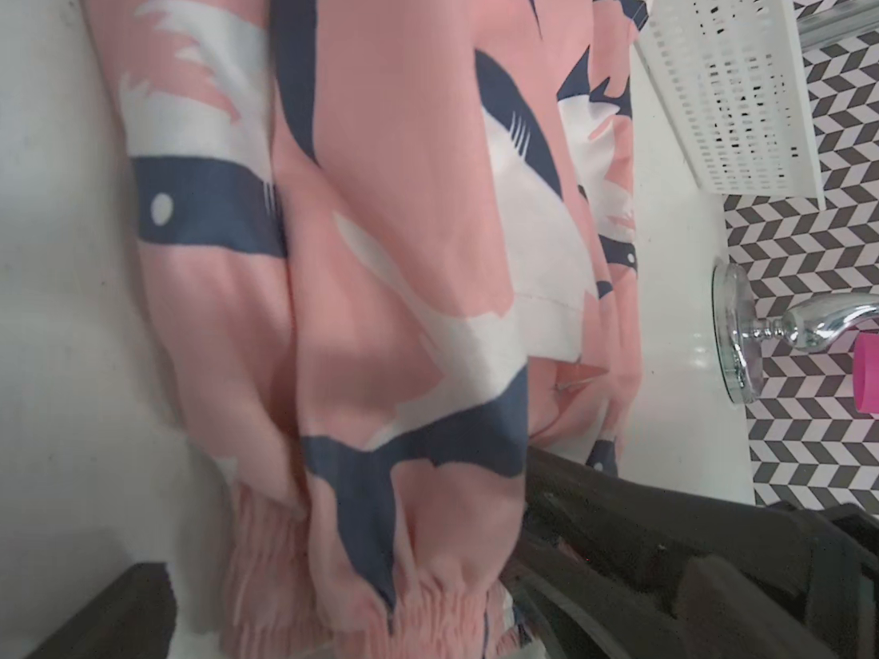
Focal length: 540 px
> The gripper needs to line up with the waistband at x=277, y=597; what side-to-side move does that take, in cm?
2.0 centimetres left
